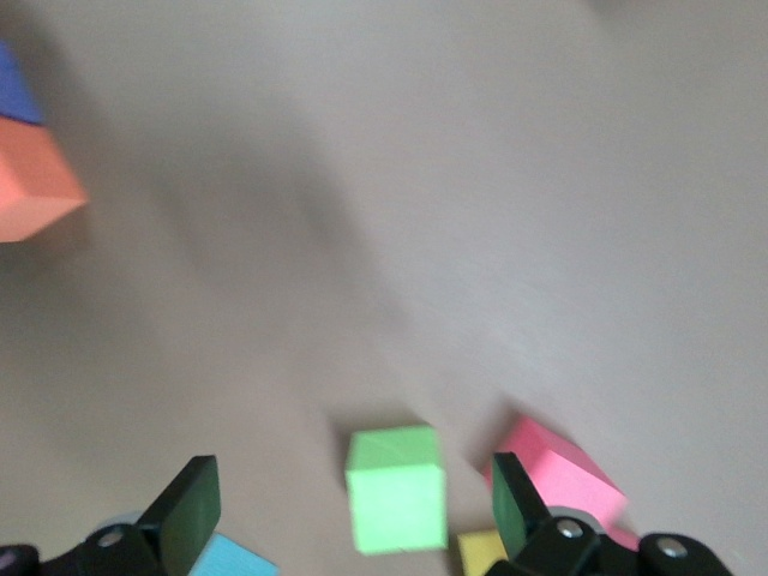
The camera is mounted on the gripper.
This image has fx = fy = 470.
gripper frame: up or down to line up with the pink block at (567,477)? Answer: down
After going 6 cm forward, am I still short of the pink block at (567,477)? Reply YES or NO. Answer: YES
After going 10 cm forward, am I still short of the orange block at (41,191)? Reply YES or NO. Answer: YES
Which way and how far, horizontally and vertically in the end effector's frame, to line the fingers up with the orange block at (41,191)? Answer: left by 20.9 cm, up by 10.7 cm
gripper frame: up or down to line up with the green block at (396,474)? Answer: down
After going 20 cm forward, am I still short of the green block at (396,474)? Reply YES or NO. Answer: NO
